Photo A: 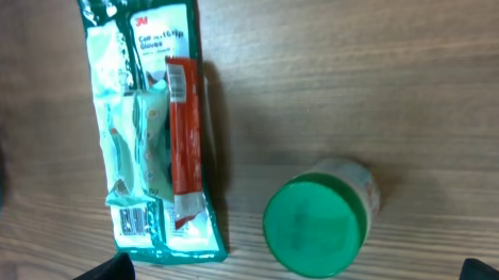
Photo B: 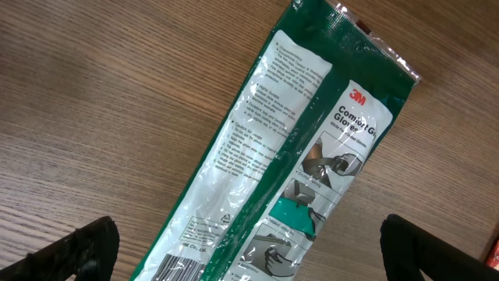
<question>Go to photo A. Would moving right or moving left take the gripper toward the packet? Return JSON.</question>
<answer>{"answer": "left"}</answer>
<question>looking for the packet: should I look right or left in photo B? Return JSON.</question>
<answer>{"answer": "right"}</answer>
